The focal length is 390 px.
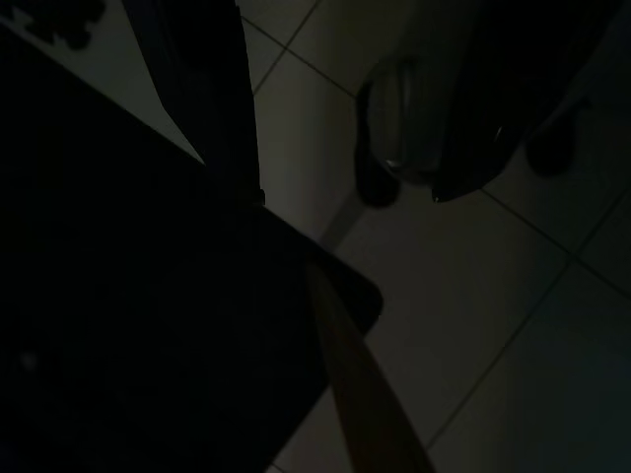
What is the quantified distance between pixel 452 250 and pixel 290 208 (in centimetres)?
27.9

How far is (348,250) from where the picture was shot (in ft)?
2.166

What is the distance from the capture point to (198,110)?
0.074 meters

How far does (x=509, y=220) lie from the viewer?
64.4cm

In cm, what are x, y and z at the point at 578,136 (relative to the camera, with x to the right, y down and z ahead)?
(42.3, -17.3, 62.6)

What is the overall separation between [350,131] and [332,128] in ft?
0.097

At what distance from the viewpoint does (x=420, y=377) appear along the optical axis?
676 millimetres

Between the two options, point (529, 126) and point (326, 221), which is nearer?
point (529, 126)

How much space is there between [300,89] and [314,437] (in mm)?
605

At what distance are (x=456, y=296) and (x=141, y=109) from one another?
62.7 centimetres

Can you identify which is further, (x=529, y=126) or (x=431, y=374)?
(x=431, y=374)

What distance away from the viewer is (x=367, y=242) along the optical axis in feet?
2.155

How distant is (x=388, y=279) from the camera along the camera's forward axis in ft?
2.165

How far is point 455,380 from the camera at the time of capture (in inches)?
26.60

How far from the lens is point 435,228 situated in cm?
64.8

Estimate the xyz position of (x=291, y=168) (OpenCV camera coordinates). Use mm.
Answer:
(-42, -124, 655)

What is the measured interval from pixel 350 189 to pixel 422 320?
25.4 centimetres

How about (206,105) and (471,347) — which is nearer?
(206,105)

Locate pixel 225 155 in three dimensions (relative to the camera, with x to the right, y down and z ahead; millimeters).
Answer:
(-20, -19, 83)

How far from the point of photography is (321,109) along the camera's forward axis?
0.641 meters

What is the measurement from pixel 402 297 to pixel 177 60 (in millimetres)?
631
